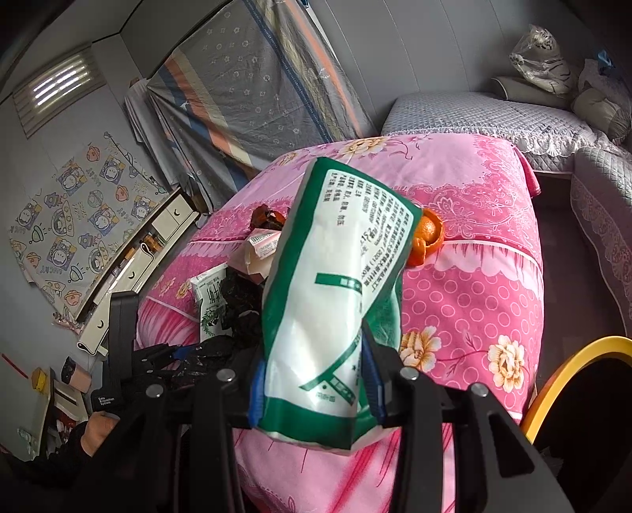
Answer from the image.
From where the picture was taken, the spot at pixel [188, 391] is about 2.8 inches away.
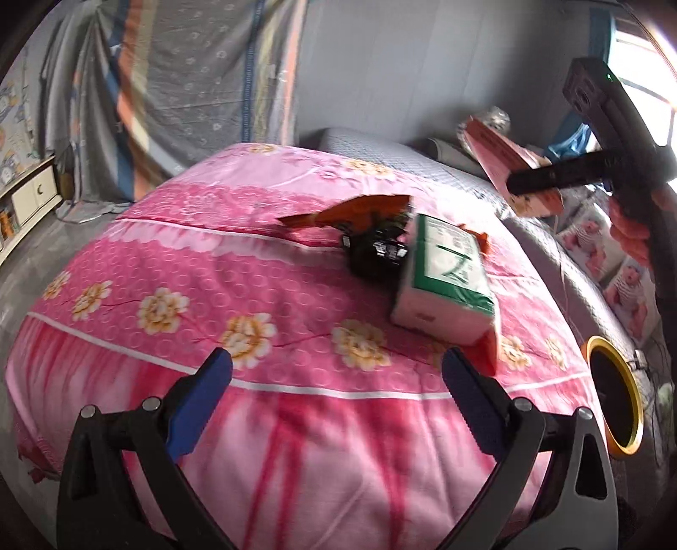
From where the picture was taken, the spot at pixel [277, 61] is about 38.3 inches away.
